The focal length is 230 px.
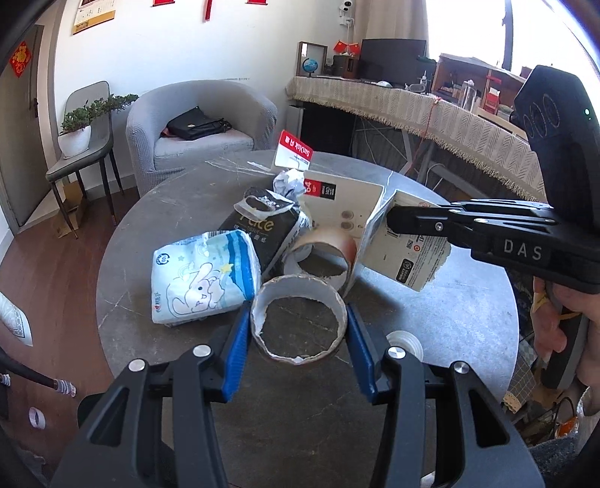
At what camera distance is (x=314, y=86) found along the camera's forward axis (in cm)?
122.8

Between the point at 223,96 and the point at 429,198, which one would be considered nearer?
the point at 429,198

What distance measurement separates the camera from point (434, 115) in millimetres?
674

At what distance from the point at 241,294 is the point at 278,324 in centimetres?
3.9

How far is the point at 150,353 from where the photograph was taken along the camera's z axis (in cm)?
11.3

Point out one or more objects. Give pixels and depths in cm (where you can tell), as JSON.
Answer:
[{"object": "blue-white tissue pack", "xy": [204, 278], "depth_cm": 13.3}, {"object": "black tissue bag", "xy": [262, 229], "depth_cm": 16.6}, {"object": "round grey table", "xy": [469, 323], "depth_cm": 15.4}, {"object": "white plastic lid", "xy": [407, 344]}, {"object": "cardboard tape ring", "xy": [298, 325]}, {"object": "draped counter", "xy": [432, 120], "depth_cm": 69.4}]

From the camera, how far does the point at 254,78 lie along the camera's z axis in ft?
4.220

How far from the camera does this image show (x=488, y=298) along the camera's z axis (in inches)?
7.01

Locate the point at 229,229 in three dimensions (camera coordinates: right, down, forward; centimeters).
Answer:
(-5.5, -1.2, 17.2)

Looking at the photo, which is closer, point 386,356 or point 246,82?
point 386,356

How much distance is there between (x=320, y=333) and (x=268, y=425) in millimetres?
69

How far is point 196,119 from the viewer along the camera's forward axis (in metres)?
1.057

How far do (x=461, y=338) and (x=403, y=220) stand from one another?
112 millimetres

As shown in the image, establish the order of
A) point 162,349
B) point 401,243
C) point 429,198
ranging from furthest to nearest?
point 429,198 > point 401,243 > point 162,349

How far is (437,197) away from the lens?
34.7 cm

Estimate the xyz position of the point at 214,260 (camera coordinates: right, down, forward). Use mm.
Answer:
(-56, 10, 145)

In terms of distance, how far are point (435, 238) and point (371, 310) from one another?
0.070 meters

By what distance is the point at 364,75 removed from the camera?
1.339 m
